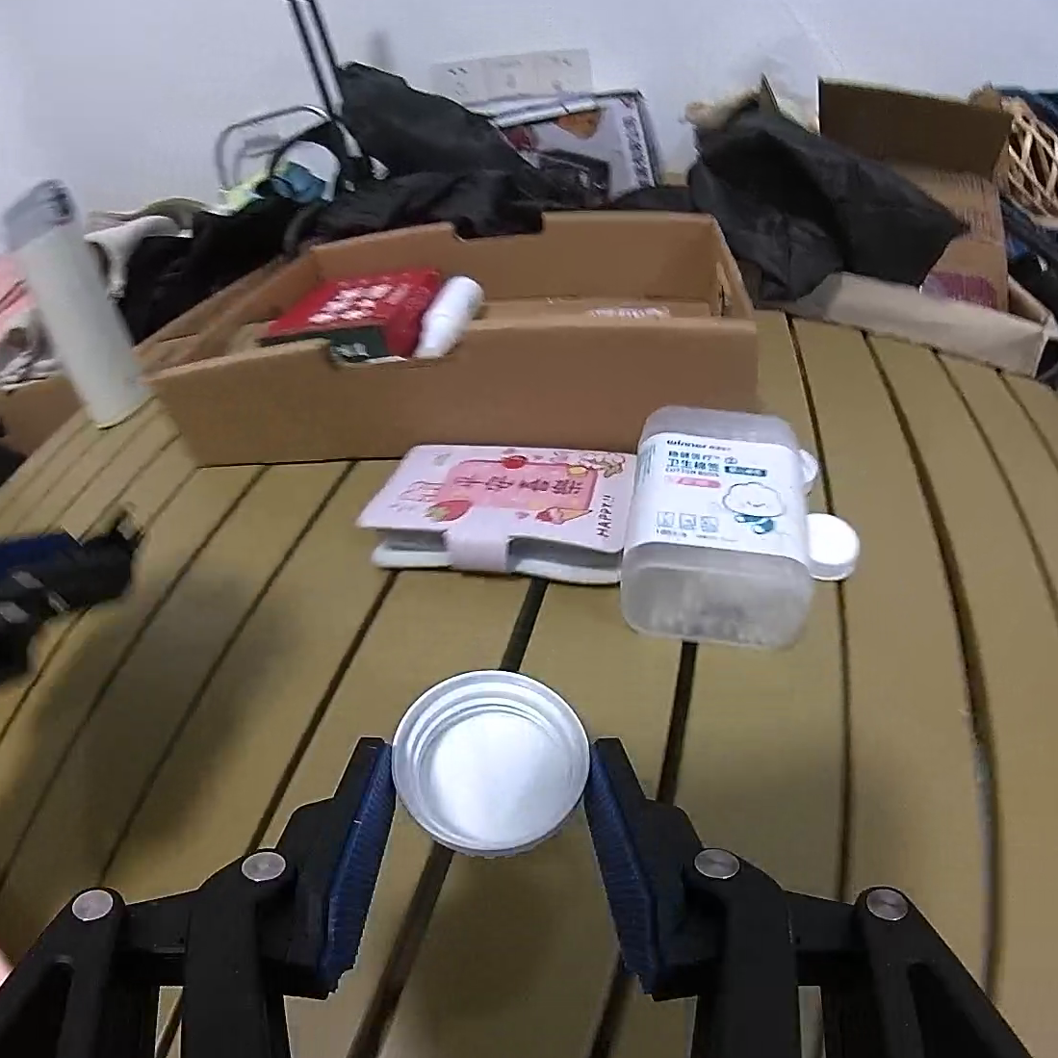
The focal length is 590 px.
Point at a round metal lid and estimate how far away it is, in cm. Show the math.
Position in the image: (490, 761)
Edge pixels: (422, 693), (559, 830)
Size in the image = sqrt((559 - 422)**2 + (830 - 693)**2) = 194 px
Physical size ~ 4.0 cm
Distance from the camera = focal length * physical size / size in the image = 590 * 4.0 / 194 = 12.2 cm
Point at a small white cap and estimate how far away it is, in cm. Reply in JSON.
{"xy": [832, 544], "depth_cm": 20.1}
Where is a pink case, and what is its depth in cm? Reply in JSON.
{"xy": [500, 510], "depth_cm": 21.9}
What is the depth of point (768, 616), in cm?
17.4
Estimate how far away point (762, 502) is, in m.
0.176
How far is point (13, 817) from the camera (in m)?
0.186
